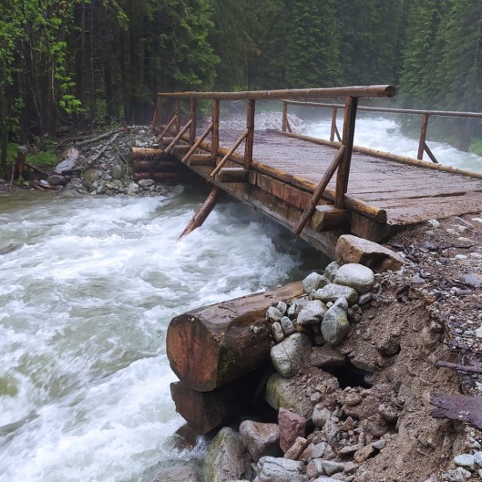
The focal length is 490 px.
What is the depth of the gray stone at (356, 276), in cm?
397.9
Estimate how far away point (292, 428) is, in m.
3.46
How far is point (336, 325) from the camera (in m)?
3.78
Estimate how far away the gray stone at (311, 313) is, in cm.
386.6
